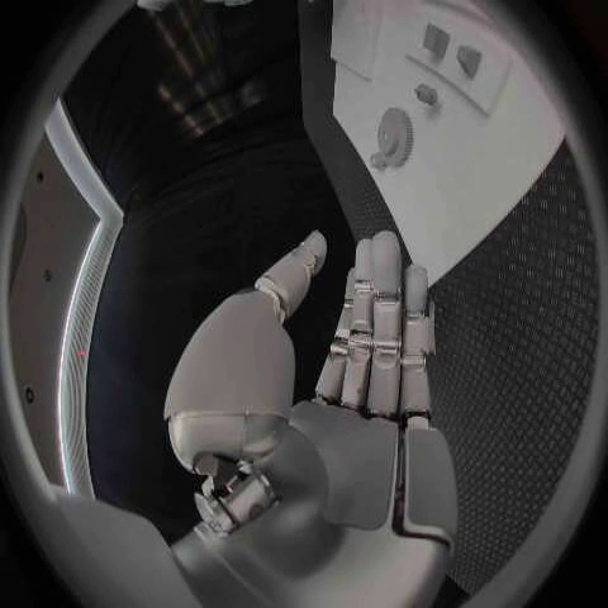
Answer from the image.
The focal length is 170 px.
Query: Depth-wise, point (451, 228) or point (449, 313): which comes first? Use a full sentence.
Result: In the comparison between point (451, 228) and point (449, 313), the closer to the camera is point (451, 228).
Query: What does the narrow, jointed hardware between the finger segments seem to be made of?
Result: Shiny metal
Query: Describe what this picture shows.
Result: A fisheye view shows a grey robotic hand with its fingers extended near a pale surface holding a toothed wheel and a few small grey pieces, with dark textured material around it and a bright light strip on the left.
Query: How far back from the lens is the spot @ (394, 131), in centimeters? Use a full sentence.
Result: From where the picture was taken, the spot @ (394, 131) is about 14.6 centimetres away.
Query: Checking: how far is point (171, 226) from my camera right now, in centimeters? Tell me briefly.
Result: Point (171, 226) has a depth from the camera of 86.5 centimetres.
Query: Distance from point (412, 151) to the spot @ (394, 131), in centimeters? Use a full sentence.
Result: Point (412, 151) lies at a distance from the spot @ (394, 131) of about 2.8 centimetres.
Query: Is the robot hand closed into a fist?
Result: No, its fingers are extended and its thumb is held apart from them.
